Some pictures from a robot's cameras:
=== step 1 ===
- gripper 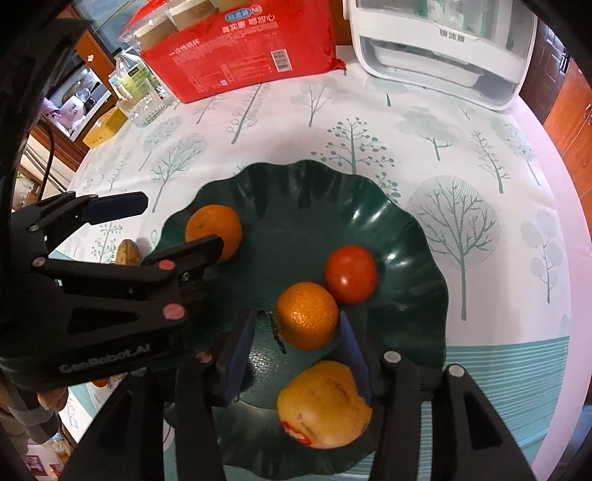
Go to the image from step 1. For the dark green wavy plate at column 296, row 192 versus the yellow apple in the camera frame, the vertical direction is up.
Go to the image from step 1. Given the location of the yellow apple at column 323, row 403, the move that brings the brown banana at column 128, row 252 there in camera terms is 18.8 centimetres right, 7.1 centimetres down and 9.9 centimetres back.
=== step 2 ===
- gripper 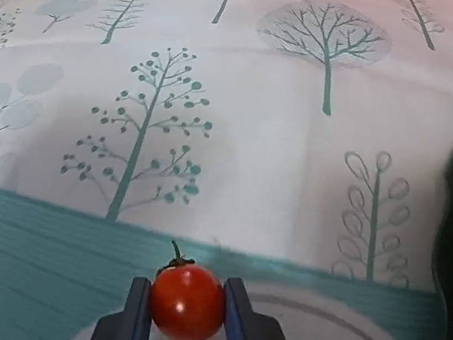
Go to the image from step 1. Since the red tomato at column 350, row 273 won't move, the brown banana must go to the right in the image to meet it.
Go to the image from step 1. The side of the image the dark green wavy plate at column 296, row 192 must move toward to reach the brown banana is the left.
